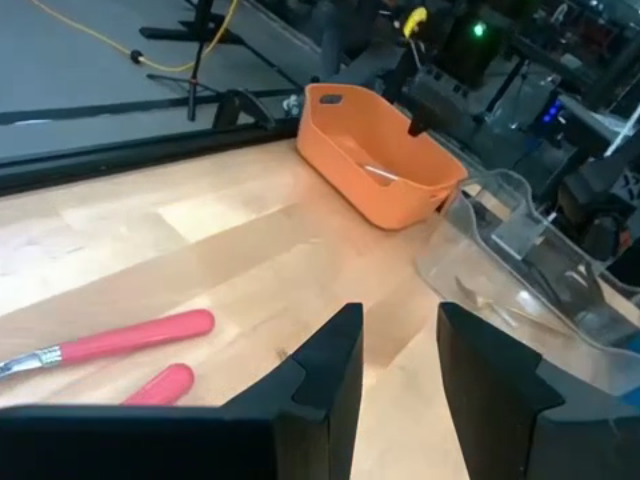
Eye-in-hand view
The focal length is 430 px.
the spot at (x=12, y=100) camera distance (metres) = 1.775
the spot at (x=150, y=362) / the spot at (x=374, y=383) distance (metres) = 0.166
measured distance the spot at (x=99, y=31) to the spot at (x=390, y=391) (metres) = 2.758
depth of the spot at (x=99, y=31) (metres) = 2.454
the spot at (x=374, y=383) vs the spot at (x=150, y=362) nearer = spot at (x=150, y=362)
less depth (the spot at (x=630, y=146) vs the spot at (x=390, y=391)) = spot at (x=390, y=391)
est. distance the spot at (x=630, y=146) to the spot at (x=292, y=246) (metres) = 0.397
camera-to-spot at (x=292, y=246) distance (metres) = 0.424
